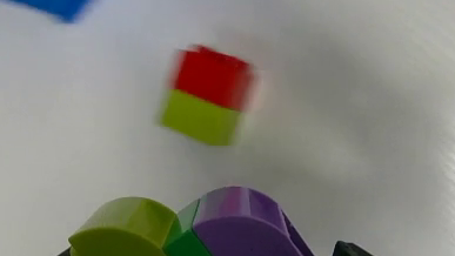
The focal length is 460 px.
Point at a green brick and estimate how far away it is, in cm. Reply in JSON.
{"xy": [186, 250], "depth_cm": 11.1}
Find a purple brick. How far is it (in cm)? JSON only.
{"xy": [241, 224], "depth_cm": 10.9}
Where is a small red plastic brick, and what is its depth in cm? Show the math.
Location: (214, 76)
Endpoints: (179, 65), (249, 89)
Span in the image = √((249 − 179)² + (89 − 65)²) = 74 px
Real span ≈ 3.6 cm
Depth = focal length × real span ÷ span in the image = 460 × 3.6 ÷ 74 = 22.4 cm
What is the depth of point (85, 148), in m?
0.283
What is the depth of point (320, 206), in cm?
24.0
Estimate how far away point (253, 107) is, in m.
0.246
